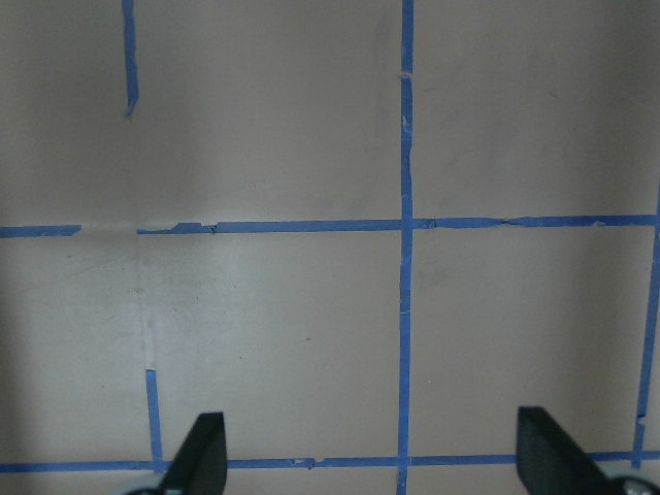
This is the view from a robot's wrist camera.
Depth estimate for the spot at pixel (x=386, y=209), please. Round it.
=> ~0.44 m
How far does the spot at pixel (x=55, y=178) lie from the point of view of this shot? Round it.
=> ~0.44 m
How far does the camera sit from the spot at pixel (x=50, y=312)? Round it.
=> ~0.46 m
how far is it the spot at pixel (x=86, y=133) to the spot at pixel (x=365, y=347)
Round it.
=> ~0.32 m
Depth to the spot at pixel (x=112, y=250), please. Round it.
=> ~0.45 m
